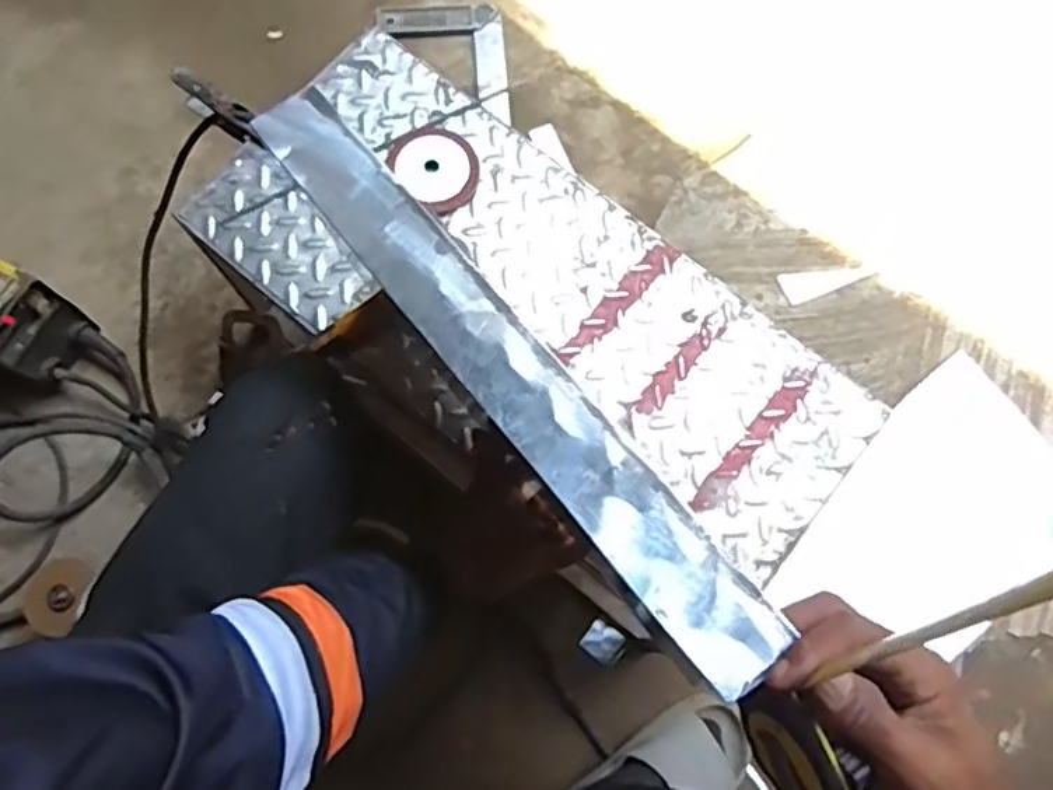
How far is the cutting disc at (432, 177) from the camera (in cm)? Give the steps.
Edge pixels: (404, 134), (469, 202)
True size ≈ 9.6 cm
Size in the image = √((469 - 404)² + (202 - 134)²) = 94 px
Focal length ≈ 810 px
Distance from the camera = focal length · true size / size in the image = 810 · 9.6 / 94 = 82.7 cm
